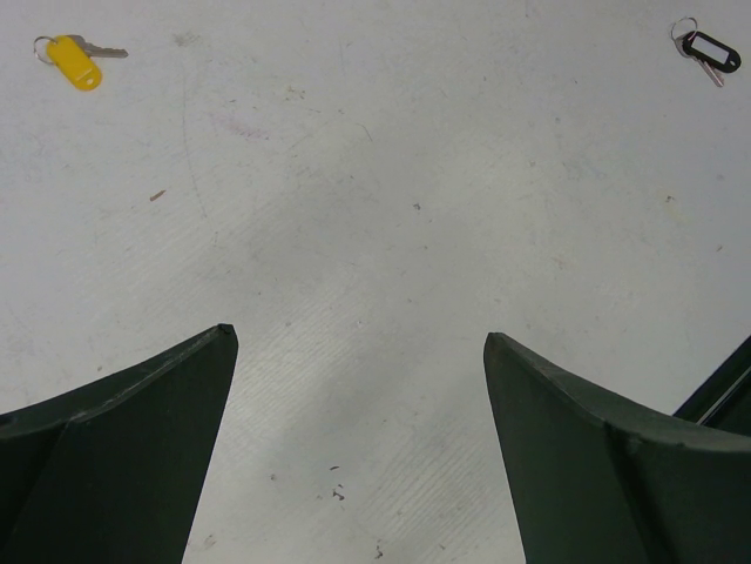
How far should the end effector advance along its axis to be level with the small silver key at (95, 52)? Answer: 27.3 cm
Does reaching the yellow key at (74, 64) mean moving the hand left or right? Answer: left
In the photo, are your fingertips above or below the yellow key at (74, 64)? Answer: below
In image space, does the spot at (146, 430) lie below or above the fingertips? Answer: below
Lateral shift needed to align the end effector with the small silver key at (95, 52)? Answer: 21.0 cm left
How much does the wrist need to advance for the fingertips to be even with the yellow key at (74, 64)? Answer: 26.0 cm
